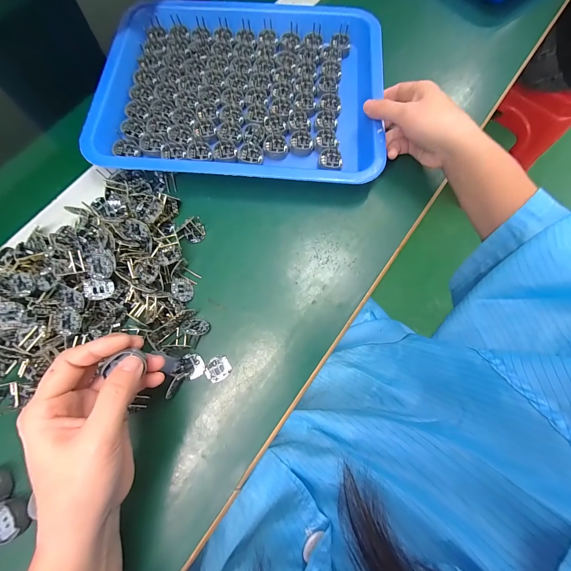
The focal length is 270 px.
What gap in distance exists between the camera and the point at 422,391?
0.26 meters

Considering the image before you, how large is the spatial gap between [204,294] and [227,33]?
0.35 metres

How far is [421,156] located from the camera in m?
0.29

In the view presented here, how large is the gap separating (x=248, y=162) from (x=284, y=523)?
0.34 metres

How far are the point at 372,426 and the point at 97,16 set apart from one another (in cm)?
87.5

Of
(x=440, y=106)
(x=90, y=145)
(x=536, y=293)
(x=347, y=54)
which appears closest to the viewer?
(x=536, y=293)

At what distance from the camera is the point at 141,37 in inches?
13.57

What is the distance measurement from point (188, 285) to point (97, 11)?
26.82 inches

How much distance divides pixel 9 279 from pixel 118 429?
0.654 ft

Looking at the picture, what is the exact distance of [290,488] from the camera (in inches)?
9.67

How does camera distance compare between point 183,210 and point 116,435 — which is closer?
point 116,435

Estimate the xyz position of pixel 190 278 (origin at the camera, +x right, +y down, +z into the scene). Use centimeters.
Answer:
(-9.9, -0.7, 28.4)

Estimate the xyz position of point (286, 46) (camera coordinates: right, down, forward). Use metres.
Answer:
(0.002, -0.316, 0.352)

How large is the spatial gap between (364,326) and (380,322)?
31mm

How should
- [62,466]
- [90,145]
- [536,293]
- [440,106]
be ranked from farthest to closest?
[90,145] > [440,106] > [536,293] > [62,466]

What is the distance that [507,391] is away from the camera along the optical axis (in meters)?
0.20

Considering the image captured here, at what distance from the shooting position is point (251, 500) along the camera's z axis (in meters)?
0.27

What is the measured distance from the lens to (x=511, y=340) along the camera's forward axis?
23.8cm

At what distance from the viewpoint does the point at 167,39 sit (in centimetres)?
35.4

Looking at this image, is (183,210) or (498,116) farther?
(498,116)

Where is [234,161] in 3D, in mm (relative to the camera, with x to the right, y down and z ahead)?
(-59, -144, 311)

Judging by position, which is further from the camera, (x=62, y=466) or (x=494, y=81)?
(x=494, y=81)

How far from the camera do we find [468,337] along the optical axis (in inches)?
10.33
